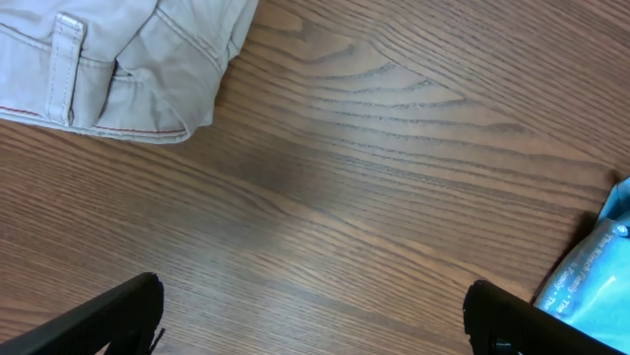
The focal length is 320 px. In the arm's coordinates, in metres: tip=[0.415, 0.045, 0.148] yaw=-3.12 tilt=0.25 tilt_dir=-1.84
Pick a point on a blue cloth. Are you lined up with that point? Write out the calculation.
Blue cloth: pixel (585, 294)
Where the gripper would land: (300, 179)
Error right in the picture ≈ 0.236 m
Error up in the picture ≈ -0.094 m
Picture right, in the arm's axes = (cos(yaw), sin(yaw)) = (cos(-3.12), sin(-3.12)) = (-1.000, -0.022)
Picture up, in the arm's axes = (-sin(yaw), cos(yaw)) = (0.022, -1.000)
Move = error right · picture right + error up · picture up = 0.236 · (-1.000, -0.022) + (-0.094) · (0.022, -1.000) = (-0.238, 0.089) m
Target = tip + move = (0.415, 0.045) + (-0.238, 0.089) = (0.177, 0.134) m
Distance to move = √((-0.238)² + 0.089²) = 0.254 m
Lined up (within 0.02 m)? 0.254 ≥ 0.02, so no
